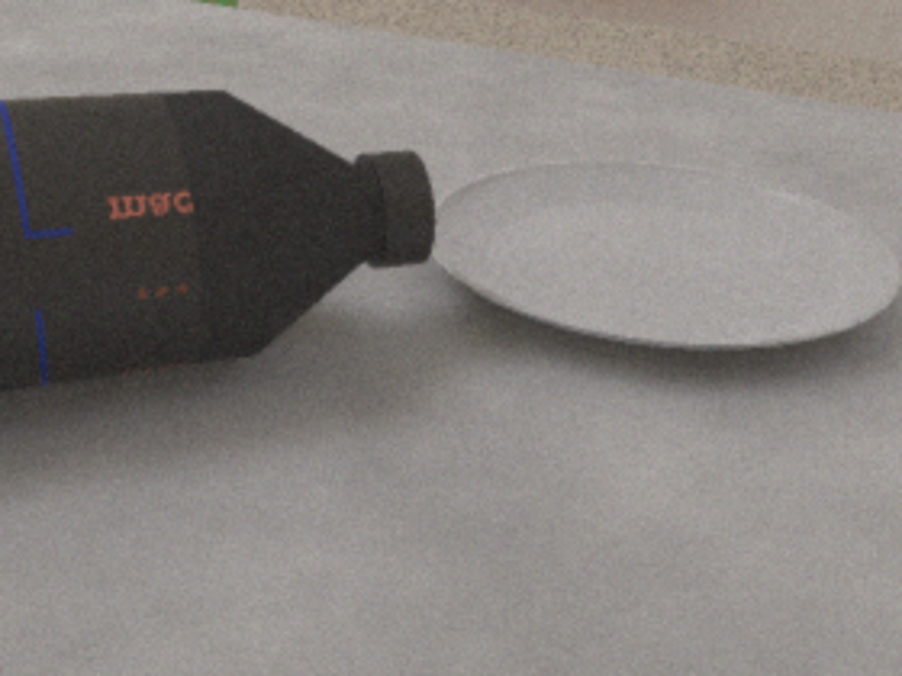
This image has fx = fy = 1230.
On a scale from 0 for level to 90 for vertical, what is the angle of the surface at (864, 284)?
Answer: Approx. 27 deg.
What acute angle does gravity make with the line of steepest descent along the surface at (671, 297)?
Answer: Approx. 90 deg.
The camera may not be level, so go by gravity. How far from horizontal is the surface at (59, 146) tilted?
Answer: Approx. 30 deg.
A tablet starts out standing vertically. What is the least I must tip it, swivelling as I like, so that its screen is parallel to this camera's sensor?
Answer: Approx. 27 deg.
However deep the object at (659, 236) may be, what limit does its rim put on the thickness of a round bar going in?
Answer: Approx. 14.0 centimeters.
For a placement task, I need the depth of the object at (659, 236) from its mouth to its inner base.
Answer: Approx. 0.9 centimeters.
